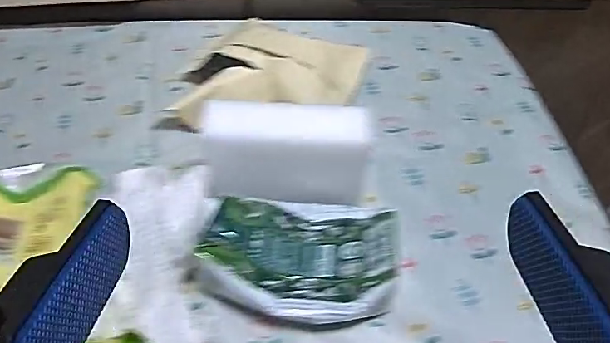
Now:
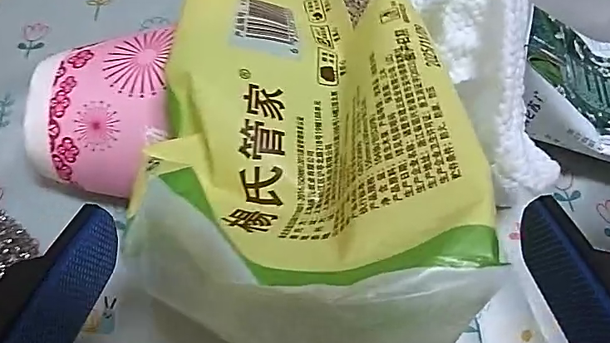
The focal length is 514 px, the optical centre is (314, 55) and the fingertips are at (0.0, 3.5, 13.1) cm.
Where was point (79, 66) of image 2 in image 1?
out of view
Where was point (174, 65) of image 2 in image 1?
out of view
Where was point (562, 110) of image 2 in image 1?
[231, 285]
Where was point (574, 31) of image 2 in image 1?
[278, 205]
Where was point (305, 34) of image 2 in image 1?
[21, 245]
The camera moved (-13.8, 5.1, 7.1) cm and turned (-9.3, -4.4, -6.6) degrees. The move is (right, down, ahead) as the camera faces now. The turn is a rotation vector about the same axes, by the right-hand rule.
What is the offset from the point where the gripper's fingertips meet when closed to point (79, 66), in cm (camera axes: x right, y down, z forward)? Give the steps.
Match in image 1: out of view, so can't triangulate
Depth by eye ≈ 17.8 cm
Right of the camera ≈ -8.8 cm
Down from the camera ≈ 0.4 cm
Offset = (right, down, depth) - fingertips = (-8.8, 0.4, 17.8) - (0.0, 3.5, 13.1) = (-8.8, -3.1, 4.7) cm
If I closed now, would that point be between the fingertips? no
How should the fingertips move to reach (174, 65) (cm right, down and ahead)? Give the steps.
Match in image 1: out of view, so can't triangulate
Depth by eye ≈ 14.8 cm
Right of the camera ≈ -4.2 cm
Down from the camera ≈ 0.3 cm
Offset = (right, down, depth) - fingertips = (-4.2, 0.3, 14.8) - (0.0, 3.5, 13.1) = (-4.2, -3.2, 1.7) cm
If I closed now, would that point be between the fingertips? no
